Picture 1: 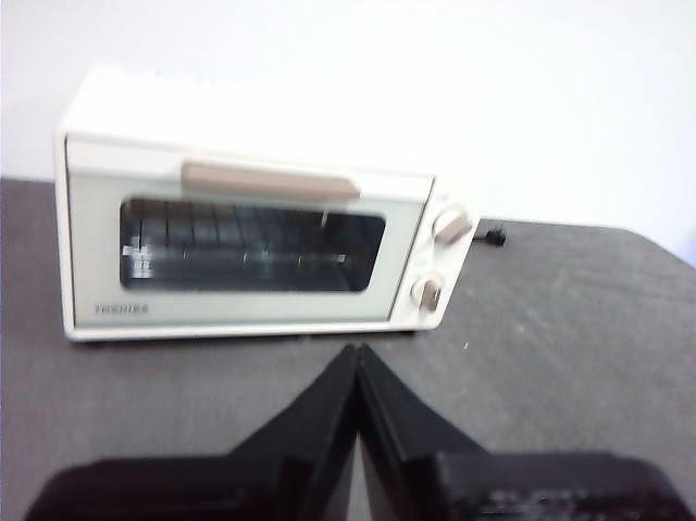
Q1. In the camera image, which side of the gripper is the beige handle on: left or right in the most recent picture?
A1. left

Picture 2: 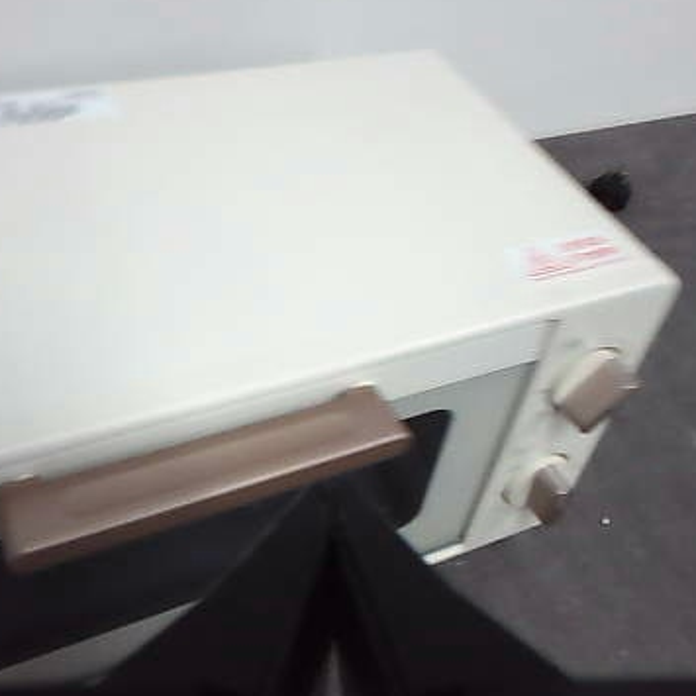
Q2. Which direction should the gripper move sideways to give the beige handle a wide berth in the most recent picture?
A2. right

